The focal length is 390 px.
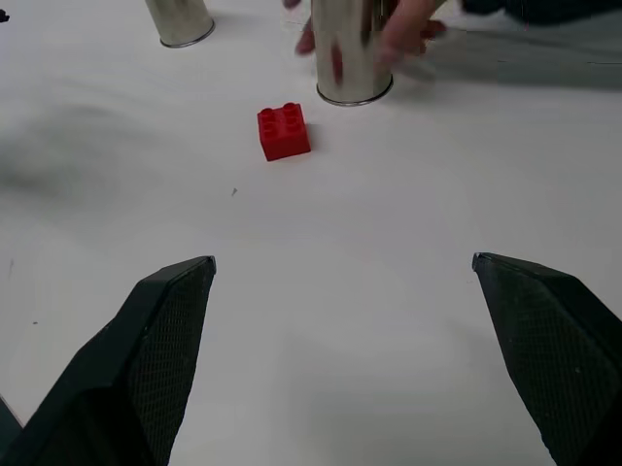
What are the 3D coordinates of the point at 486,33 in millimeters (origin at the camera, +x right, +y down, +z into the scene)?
(150, -165, 314)

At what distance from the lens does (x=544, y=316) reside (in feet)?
0.240

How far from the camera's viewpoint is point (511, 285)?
0.086m

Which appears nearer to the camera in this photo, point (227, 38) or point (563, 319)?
point (563, 319)

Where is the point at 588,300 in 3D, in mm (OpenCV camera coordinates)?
(52, 13, 70)

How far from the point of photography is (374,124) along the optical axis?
27.5 centimetres

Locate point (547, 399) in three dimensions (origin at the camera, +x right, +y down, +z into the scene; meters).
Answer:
(0.046, 0.032, 0.072)

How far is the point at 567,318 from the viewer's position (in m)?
0.067

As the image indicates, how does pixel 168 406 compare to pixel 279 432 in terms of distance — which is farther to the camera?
pixel 279 432

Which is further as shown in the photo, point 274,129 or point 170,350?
point 274,129

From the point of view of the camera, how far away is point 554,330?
0.070 meters

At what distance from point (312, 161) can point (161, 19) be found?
9.27 inches

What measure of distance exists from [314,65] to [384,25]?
0.289 ft

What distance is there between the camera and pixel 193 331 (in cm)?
8.6

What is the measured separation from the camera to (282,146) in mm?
259

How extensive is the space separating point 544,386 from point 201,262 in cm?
7.9

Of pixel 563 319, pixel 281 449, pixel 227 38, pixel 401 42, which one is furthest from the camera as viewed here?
pixel 227 38

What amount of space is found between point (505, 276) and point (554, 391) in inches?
1.05

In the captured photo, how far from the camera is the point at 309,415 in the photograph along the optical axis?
0.135 m

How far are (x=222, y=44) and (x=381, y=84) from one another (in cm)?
17.7

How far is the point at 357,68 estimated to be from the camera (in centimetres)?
27.1

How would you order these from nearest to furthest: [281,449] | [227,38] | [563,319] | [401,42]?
[563,319], [281,449], [401,42], [227,38]

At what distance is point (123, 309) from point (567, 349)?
0.080 metres
